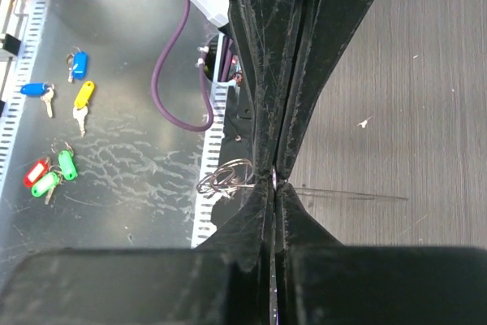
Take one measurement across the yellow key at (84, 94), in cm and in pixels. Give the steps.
Actual size ≈ 4.9 cm
Endpoints: (78, 108), (90, 81)
Size in pixels = √((90 - 78)² + (108 - 81)²) = 30 px
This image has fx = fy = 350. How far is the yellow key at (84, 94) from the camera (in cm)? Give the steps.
Depth = focal length · actual size / size in pixels = 350 · 4.9 / 30 = 57.2 cm
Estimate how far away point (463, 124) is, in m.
0.459
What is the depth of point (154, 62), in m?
0.564
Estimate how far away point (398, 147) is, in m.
0.467
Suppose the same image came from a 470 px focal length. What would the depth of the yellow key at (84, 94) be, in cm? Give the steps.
Depth = focal length · actual size / size in pixels = 470 · 4.9 / 30 = 76.8 cm
